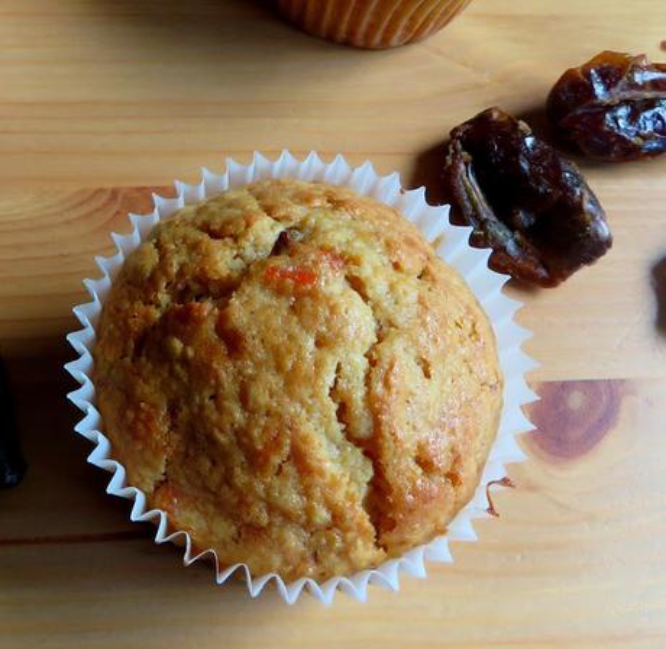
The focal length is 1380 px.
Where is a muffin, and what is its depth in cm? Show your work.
Position in the image: (296, 380)
Opposite edges: (128, 258), (466, 501)
Apparent size = sqrt((466 - 128)**2 + (501 - 258)**2) = 416 px
True size ~ 6.0 cm
Depth = focal length * true size / apparent size = 1380 * 6.0 / 416 = 19.9 cm
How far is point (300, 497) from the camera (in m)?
0.195
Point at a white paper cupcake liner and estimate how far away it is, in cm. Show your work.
Position in the image: (443, 246)
Opposite edges: (70, 333), (530, 390)
Apparent size = sqrt((530 - 70)**2 + (390 - 333)**2) = 464 px
True size ~ 7.7 cm
Depth = focal length * true size / apparent size = 1380 * 7.7 / 464 = 22.9 cm
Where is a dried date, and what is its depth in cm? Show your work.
Position in the image: (521, 200)
Opposite edges: (456, 128), (581, 265)
Apparent size = sqrt((581 - 456)**2 + (265 - 128)**2) = 185 px
True size ~ 3.3 cm
Depth = focal length * true size / apparent size = 1380 * 3.3 / 185 = 24.6 cm
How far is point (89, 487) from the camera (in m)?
0.224
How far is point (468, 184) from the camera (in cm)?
24.4
